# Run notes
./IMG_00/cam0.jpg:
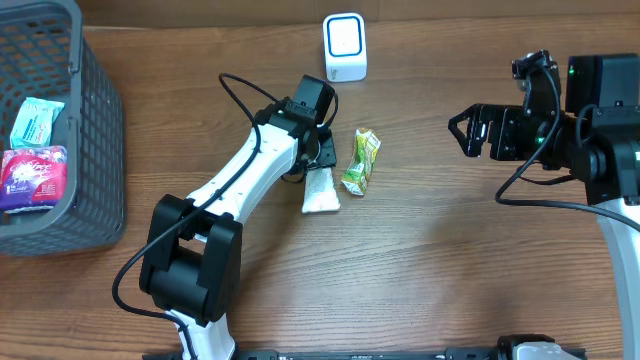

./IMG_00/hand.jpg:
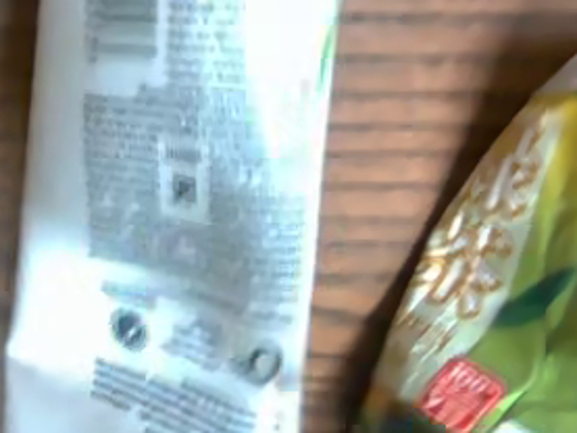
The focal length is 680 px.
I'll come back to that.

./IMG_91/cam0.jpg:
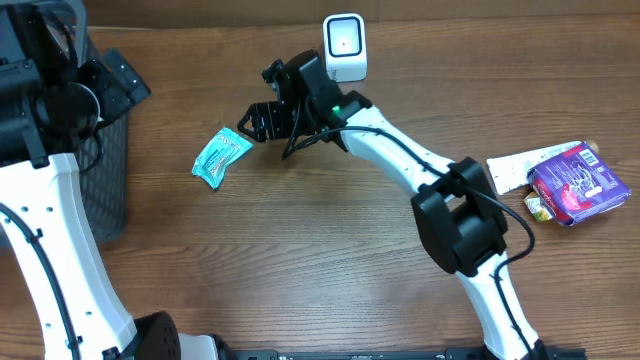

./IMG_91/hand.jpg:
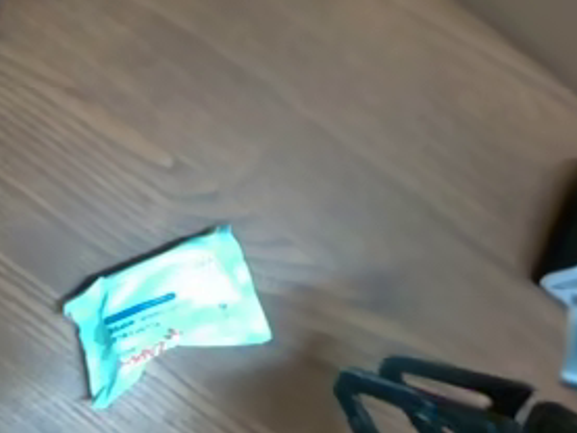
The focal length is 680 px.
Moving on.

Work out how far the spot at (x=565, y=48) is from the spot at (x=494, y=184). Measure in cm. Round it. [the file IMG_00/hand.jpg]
4 cm
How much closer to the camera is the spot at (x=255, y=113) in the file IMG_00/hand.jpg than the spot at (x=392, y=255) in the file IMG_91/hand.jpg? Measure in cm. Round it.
43 cm
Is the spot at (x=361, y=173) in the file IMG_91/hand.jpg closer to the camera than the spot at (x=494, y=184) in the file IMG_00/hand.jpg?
no
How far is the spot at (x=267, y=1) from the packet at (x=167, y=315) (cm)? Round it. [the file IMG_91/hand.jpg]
25 cm
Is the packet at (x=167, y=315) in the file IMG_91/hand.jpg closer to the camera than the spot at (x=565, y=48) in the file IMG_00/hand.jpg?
no
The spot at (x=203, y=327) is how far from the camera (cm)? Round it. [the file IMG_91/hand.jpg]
44 cm
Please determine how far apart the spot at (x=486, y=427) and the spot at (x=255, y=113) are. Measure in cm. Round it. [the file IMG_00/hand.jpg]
8 cm
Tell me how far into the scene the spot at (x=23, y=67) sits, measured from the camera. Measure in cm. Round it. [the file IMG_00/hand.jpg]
13 cm
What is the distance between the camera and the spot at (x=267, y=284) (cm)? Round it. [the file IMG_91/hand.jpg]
49 cm
